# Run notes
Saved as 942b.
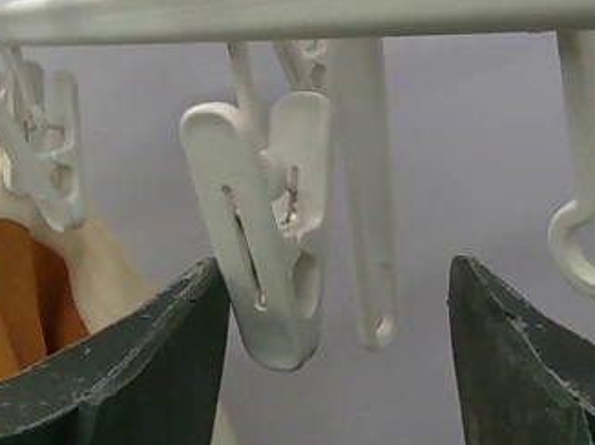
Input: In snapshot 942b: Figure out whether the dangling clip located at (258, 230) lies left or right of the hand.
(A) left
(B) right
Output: A
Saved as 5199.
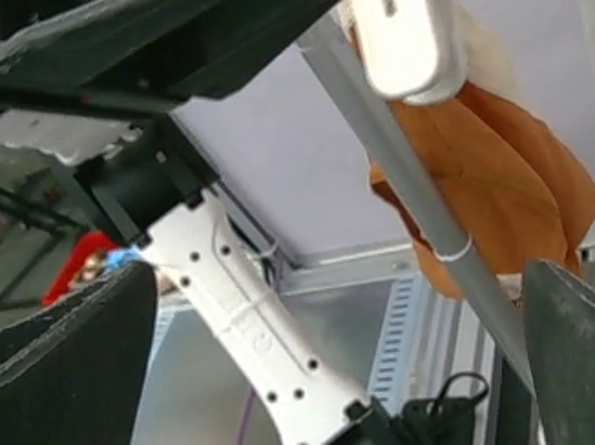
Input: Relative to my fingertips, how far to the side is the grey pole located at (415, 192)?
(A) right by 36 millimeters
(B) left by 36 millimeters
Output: A
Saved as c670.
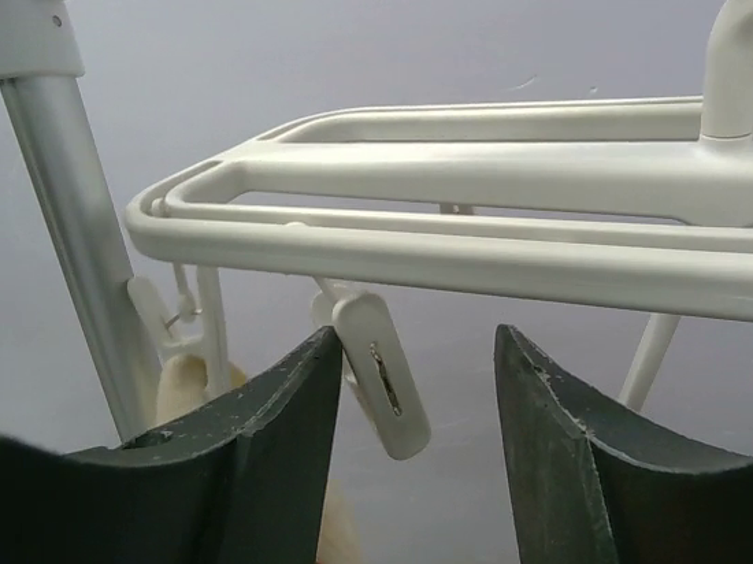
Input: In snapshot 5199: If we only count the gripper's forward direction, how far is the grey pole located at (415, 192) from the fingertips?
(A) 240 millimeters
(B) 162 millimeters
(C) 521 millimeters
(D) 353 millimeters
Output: B
